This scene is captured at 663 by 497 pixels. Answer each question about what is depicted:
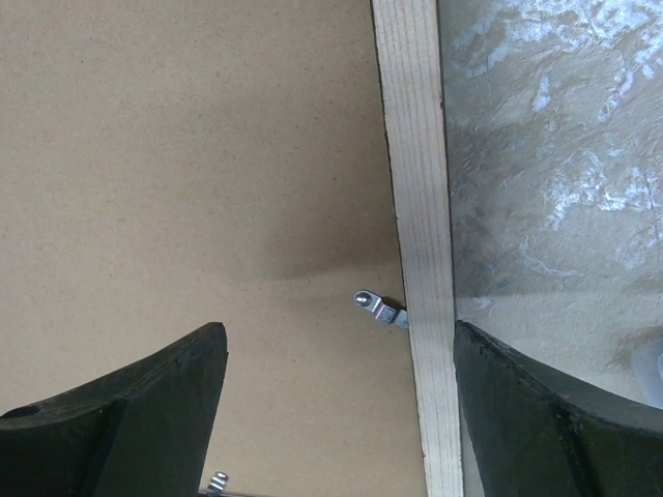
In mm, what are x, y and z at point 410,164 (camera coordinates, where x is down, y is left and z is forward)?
(-25, -24, 133)

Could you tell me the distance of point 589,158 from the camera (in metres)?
0.130

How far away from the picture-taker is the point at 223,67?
0.143m

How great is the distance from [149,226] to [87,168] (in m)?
0.031

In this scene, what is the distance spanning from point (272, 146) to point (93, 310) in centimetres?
12.0

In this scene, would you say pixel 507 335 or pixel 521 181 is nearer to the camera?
pixel 521 181

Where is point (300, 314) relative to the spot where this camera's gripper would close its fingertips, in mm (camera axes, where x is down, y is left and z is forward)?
(-2, 14, 32)

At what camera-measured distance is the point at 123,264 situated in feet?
0.618

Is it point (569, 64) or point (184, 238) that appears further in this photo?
point (184, 238)

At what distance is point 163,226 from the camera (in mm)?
176

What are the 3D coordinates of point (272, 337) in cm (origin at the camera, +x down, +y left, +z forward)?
(3.7, 2.4, 18.8)

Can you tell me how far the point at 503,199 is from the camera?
14.2 centimetres

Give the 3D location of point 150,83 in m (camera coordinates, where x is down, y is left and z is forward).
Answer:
(-0.055, 0.060, 0.151)

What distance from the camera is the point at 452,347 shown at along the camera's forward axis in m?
0.160

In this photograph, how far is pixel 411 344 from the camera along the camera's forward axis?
163 mm

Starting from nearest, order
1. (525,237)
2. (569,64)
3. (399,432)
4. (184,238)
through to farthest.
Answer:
(569,64) → (525,237) → (184,238) → (399,432)

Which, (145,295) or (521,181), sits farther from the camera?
(145,295)

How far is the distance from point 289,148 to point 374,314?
2.69 inches

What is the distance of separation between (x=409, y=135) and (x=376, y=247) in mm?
45

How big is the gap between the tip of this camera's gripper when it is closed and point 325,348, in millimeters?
39

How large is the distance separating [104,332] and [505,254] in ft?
0.585

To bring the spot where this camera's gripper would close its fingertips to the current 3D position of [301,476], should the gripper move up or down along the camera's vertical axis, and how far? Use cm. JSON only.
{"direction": "down", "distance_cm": 8.8}

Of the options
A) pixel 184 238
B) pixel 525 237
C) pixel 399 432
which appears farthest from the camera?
pixel 399 432

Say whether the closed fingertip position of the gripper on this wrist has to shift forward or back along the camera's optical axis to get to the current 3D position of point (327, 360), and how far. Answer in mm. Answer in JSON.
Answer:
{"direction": "forward", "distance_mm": 40}

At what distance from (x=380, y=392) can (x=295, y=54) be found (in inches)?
5.31

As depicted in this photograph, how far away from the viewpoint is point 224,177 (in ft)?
0.526

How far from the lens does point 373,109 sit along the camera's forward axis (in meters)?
0.138
